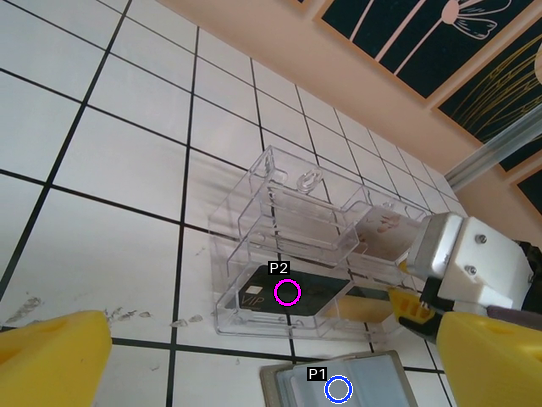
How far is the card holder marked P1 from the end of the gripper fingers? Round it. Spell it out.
twenty centimetres
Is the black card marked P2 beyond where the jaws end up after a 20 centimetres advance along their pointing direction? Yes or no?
no
